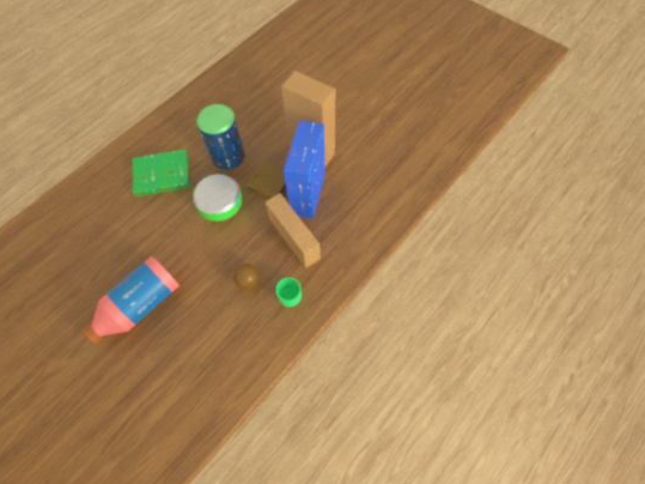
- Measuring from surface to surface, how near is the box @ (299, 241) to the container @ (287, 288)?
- 1.4in
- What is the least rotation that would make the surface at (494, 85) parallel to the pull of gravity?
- 90 degrees
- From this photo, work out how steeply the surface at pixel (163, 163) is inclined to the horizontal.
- 0 degrees
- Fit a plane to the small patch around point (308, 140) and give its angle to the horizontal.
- 0 degrees
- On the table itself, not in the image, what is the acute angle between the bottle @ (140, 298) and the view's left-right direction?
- 47 degrees
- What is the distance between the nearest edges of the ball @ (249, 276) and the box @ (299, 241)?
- 2.8in
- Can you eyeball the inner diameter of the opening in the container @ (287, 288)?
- 1.4in
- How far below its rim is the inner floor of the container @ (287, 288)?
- 1.2in
